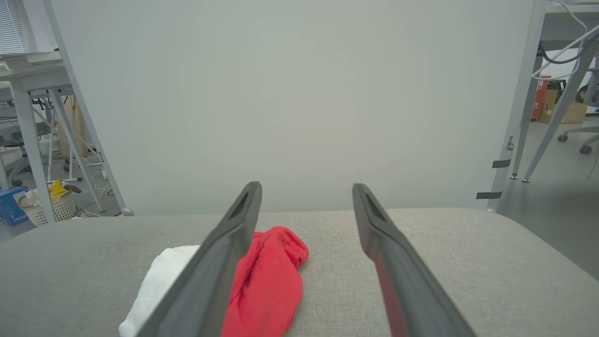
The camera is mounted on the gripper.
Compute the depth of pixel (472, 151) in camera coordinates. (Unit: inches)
23.0 inches.
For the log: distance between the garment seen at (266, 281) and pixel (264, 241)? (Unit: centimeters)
5.7 centimeters.
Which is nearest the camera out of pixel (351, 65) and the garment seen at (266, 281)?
The garment seen at (266, 281).
